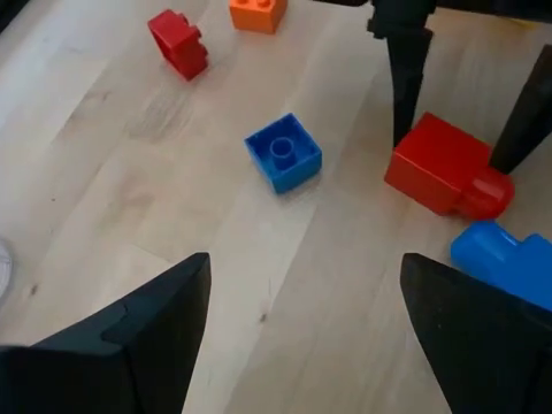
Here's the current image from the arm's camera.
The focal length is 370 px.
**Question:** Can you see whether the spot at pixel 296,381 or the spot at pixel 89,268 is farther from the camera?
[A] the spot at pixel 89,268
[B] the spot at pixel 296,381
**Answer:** [A]

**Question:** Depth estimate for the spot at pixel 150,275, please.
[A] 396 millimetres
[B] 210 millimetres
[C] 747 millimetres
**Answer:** [B]

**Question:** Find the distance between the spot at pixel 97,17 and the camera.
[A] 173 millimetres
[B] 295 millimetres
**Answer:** [B]

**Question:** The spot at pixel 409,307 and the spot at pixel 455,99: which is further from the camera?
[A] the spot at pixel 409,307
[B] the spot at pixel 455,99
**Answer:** [B]

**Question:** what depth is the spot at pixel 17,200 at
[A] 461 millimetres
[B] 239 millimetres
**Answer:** [B]

